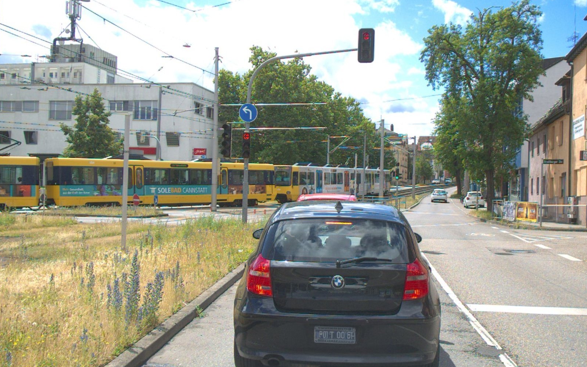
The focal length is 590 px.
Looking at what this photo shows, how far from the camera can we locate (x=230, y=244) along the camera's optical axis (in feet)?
45.8

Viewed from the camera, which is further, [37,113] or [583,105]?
[37,113]

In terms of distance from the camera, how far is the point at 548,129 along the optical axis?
37490 mm

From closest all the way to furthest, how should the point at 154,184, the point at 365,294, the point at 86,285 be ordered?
the point at 365,294 < the point at 86,285 < the point at 154,184

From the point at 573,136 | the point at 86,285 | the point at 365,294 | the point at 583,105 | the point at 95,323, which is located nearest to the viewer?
the point at 365,294

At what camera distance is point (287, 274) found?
174 inches

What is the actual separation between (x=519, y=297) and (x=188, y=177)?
38.6 m

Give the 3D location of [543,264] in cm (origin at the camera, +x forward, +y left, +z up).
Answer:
(1300, -556, -172)

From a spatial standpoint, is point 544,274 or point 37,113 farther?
point 37,113

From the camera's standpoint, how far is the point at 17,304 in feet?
22.6

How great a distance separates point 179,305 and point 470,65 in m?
35.3

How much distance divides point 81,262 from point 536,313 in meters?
7.84

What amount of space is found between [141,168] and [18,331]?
38.5 meters

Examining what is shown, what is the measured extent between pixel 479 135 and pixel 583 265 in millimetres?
25621

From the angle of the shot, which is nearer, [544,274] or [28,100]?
[544,274]

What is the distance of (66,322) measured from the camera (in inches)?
234

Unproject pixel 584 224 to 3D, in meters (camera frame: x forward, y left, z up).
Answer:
(27.59, -13.79, -1.86)

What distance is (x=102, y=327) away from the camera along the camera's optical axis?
5580 mm

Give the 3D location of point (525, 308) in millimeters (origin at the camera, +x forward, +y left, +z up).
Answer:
(7990, -3181, -1630)

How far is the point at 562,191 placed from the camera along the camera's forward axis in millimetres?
33779

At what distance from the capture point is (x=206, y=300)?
7.68 m

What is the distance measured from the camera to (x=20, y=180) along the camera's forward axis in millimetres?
38690

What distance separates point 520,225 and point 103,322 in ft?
82.4
